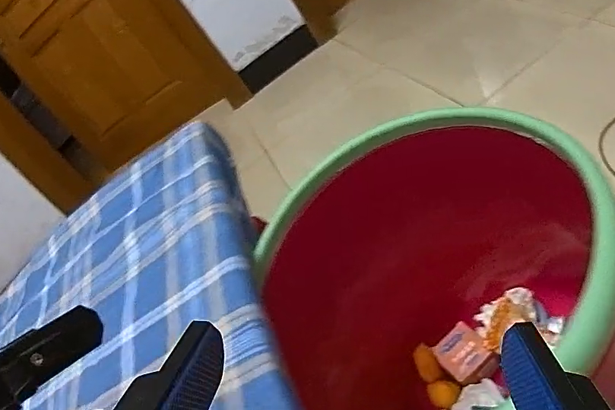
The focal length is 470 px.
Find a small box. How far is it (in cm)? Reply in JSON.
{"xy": [467, 362], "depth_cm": 41.0}
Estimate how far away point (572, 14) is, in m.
1.270
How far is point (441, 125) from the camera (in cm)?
31.8
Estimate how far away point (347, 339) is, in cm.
38.8
